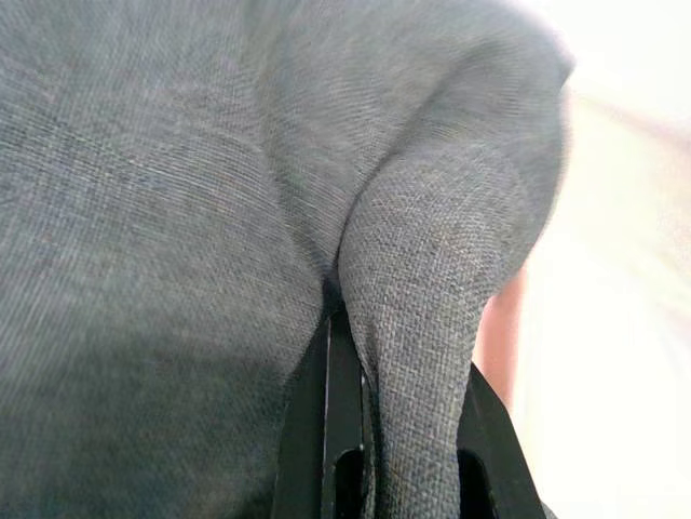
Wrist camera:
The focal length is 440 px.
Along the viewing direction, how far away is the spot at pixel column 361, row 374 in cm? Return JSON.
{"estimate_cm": 7.4}

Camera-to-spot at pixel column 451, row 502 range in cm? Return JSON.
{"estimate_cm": 6.1}

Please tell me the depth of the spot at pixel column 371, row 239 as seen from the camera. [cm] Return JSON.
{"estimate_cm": 8.3}

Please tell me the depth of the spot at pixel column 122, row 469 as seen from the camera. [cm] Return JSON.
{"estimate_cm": 7.2}

